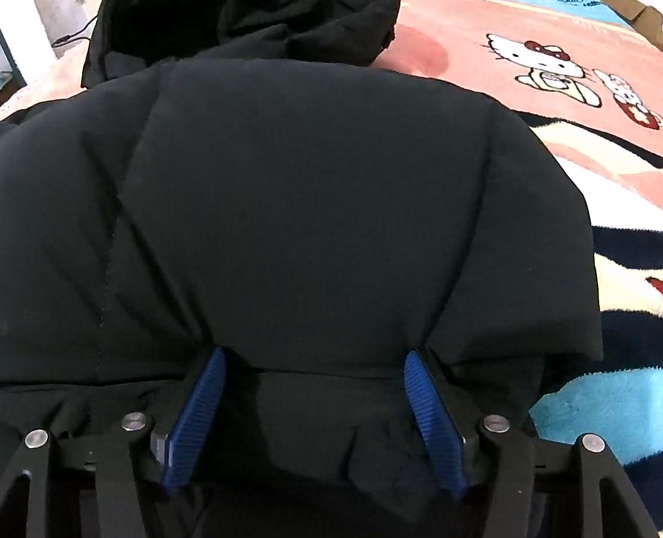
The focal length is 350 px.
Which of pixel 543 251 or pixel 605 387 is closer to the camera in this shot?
pixel 543 251

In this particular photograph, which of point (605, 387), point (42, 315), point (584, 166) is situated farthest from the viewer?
point (584, 166)

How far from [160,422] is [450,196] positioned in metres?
0.099

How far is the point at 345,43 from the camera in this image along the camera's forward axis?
23.3 cm

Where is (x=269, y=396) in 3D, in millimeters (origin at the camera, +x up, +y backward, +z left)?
(-40, -105, 19)

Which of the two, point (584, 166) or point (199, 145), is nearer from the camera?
point (199, 145)

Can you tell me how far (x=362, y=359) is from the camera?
10.8 cm

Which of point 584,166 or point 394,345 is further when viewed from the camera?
point 584,166

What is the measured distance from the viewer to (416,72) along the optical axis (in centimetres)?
30.7

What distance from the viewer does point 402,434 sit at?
97 millimetres

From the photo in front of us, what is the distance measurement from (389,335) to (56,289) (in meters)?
0.109

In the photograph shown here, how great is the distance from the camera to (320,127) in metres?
0.101

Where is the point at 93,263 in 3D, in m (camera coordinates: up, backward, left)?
(0.002, -0.095, 0.076)

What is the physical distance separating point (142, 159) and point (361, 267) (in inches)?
3.11

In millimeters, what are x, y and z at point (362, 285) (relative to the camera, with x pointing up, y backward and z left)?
(-5, -103, -9)

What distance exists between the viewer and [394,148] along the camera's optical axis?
10.1 centimetres

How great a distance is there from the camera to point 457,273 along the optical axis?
0.341 feet

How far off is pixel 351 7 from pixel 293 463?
337 millimetres

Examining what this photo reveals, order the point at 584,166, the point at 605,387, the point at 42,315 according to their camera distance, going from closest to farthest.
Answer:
the point at 42,315
the point at 605,387
the point at 584,166

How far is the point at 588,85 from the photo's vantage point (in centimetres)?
31.2

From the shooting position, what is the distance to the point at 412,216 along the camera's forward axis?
0.102 meters

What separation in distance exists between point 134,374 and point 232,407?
34mm

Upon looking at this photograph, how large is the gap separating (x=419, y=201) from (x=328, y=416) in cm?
7.0
